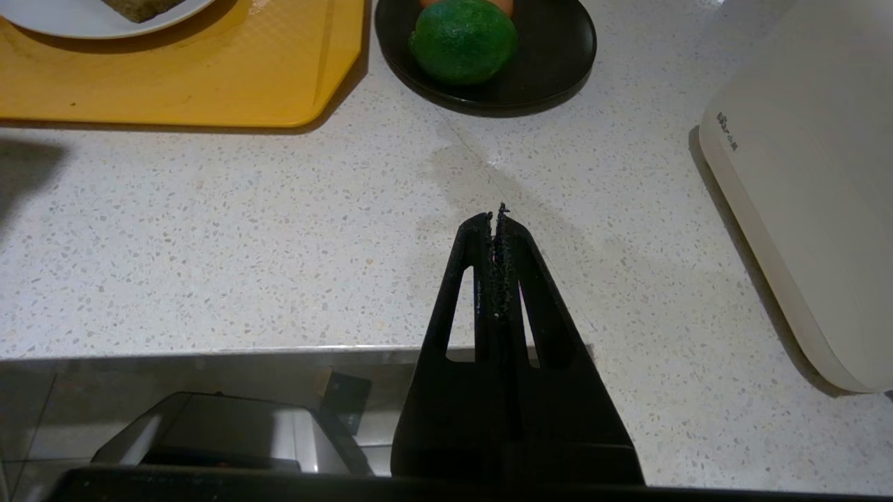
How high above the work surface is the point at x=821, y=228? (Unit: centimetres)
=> 6.7 cm.
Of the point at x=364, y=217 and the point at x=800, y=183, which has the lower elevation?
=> The point at x=364, y=217.
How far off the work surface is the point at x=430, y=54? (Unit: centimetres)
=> 3.5 cm.
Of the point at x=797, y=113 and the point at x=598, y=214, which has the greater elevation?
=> The point at x=797, y=113.
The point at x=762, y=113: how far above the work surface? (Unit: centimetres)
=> 7.1 cm.
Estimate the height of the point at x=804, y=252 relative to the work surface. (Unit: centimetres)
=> 5.0 cm.
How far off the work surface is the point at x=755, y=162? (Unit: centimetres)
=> 5.1 cm.
